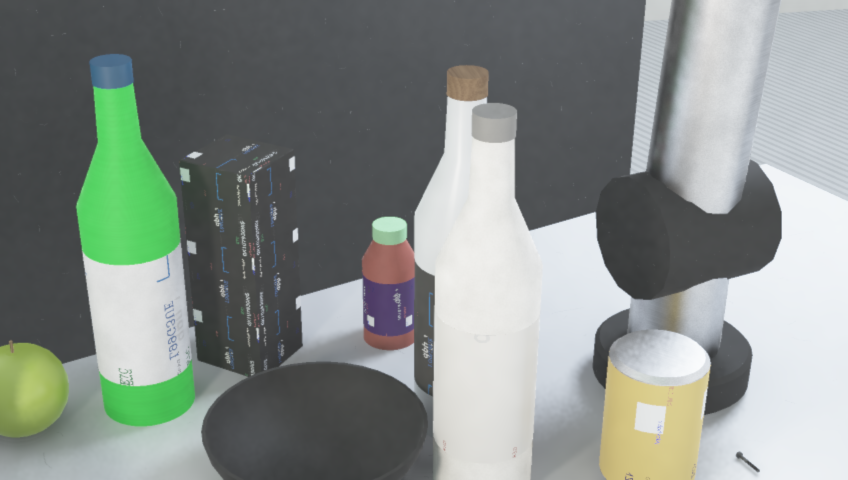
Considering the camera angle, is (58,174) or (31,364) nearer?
(31,364)

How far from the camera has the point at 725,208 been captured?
0.948m

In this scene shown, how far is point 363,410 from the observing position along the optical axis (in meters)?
0.976

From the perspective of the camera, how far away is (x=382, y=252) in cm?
106.0

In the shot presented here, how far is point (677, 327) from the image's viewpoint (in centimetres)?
99.6

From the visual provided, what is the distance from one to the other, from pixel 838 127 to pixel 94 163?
2.930m

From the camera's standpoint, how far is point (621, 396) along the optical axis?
881 millimetres

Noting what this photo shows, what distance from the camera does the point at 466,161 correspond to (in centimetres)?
88.3

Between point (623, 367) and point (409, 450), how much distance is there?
17.7 centimetres

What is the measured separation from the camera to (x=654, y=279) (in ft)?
3.136

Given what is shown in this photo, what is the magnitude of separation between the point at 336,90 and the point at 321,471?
0.600 meters

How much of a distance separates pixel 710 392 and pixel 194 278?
0.446 metres

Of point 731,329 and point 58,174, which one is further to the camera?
point 58,174

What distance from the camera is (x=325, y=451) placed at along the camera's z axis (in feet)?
3.129

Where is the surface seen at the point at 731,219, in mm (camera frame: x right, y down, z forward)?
(243, -16, 952)

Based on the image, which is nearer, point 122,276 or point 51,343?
point 122,276

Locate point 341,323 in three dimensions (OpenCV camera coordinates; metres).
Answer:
(-0.078, 0.079, 1.137)
